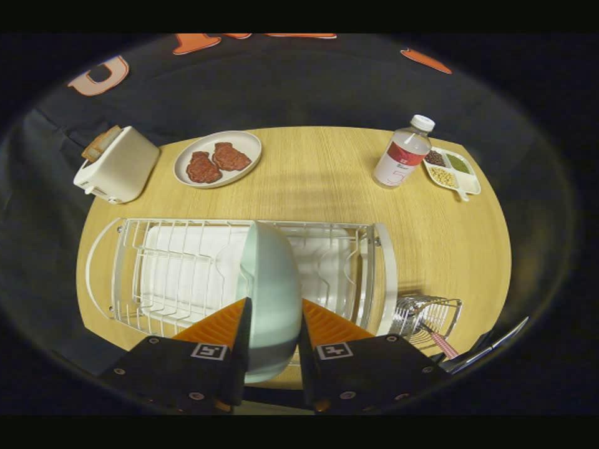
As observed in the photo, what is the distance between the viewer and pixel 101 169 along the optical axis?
0.777ft

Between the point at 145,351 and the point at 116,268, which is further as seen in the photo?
the point at 116,268

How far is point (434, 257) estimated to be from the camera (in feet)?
1.020

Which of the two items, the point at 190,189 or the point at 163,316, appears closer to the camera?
the point at 163,316

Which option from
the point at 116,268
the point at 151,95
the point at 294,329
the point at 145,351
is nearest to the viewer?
the point at 145,351

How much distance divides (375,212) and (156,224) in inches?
16.55

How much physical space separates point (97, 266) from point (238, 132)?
51.9 cm

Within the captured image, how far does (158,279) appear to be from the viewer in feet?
0.982

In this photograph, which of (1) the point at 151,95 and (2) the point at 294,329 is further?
(1) the point at 151,95

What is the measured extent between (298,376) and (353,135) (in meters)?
0.536

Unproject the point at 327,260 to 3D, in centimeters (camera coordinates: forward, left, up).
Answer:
(30.7, -4.5, -6.3)

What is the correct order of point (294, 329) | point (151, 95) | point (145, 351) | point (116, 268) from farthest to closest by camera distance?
1. point (151, 95)
2. point (116, 268)
3. point (294, 329)
4. point (145, 351)

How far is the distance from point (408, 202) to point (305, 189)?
19.8 centimetres

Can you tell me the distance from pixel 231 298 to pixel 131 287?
9.19 inches

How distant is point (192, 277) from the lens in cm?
29.8

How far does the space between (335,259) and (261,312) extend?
22.7cm

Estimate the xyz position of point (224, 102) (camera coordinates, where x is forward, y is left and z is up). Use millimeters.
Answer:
(383, 163, 340)

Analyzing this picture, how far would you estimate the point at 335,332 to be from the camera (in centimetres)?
9.4

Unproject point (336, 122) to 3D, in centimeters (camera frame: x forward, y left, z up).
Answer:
(44.2, -10.1, 28.6)

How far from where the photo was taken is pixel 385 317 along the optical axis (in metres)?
0.158

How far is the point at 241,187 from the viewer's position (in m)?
0.371

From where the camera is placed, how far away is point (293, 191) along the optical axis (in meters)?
0.364

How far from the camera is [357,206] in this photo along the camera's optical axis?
1.148 feet
